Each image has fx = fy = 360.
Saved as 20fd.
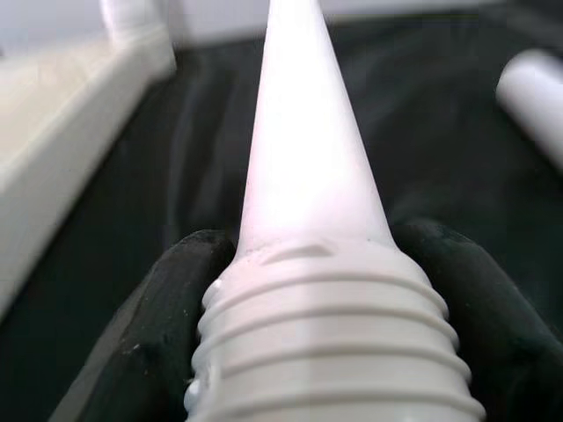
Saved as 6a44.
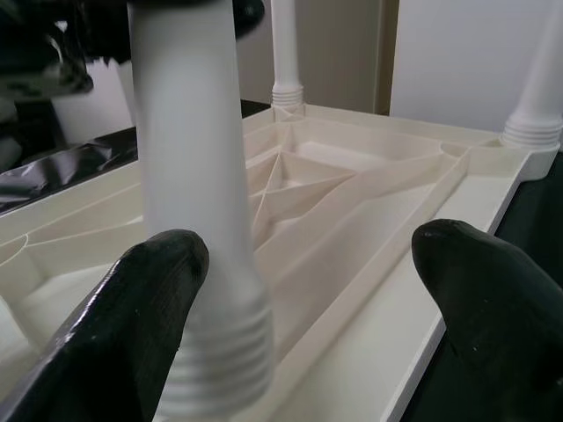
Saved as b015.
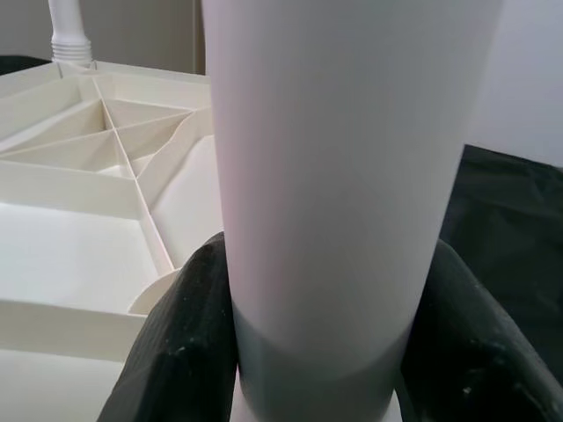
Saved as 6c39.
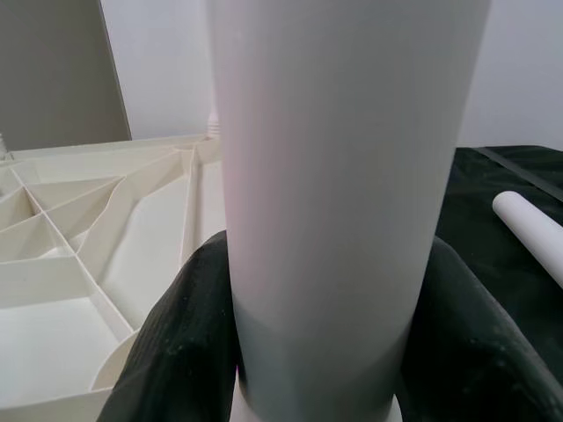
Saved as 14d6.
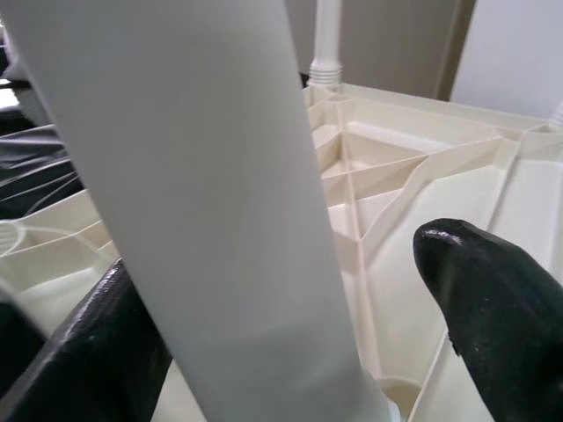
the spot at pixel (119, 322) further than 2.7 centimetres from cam Yes
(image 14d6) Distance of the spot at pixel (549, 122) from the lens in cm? Approximately 38.0 centimetres
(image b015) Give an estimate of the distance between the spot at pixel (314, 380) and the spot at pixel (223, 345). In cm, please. Approximately 1.7 centimetres
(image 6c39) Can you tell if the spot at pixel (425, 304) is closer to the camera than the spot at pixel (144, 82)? Yes
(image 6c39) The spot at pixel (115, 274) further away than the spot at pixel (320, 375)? Yes
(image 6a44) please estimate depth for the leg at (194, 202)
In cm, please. Approximately 10.3 centimetres
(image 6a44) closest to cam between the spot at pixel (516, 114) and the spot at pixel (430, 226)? The spot at pixel (430, 226)
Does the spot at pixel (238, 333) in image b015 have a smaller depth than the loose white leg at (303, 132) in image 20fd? Yes
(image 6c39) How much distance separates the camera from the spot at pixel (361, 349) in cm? Approximately 5.8 centimetres
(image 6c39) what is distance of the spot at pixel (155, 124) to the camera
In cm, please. Approximately 51.3 centimetres
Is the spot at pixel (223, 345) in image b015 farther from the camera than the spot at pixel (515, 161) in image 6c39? No
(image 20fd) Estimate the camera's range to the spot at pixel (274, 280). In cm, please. Approximately 5.9 centimetres
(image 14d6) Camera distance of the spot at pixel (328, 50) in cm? Approximately 48.6 centimetres
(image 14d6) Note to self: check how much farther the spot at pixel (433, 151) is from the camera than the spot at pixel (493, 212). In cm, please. Approximately 9.3 centimetres
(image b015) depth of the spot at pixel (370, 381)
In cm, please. Approximately 6.2 centimetres
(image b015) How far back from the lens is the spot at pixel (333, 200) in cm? Approximately 5.0 centimetres
